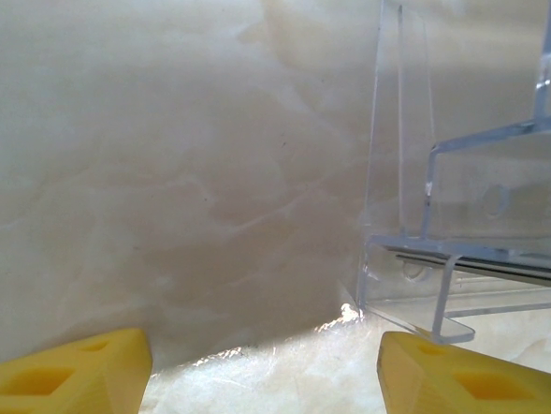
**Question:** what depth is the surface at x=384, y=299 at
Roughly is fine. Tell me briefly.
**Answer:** 11 cm or so.

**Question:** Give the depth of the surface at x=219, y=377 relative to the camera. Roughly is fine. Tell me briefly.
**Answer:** 10 cm, roughly.

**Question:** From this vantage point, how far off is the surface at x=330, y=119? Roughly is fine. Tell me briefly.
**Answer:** About 10 cm from the camera.

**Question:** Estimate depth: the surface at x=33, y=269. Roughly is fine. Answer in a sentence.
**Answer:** The surface at x=33, y=269 sits about 8 cm away.

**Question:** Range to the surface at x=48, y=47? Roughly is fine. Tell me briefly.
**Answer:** 7 cm, roughly.

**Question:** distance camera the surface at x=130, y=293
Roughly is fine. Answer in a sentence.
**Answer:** The depth is 9 cm.

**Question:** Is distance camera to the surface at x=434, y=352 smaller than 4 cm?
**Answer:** No

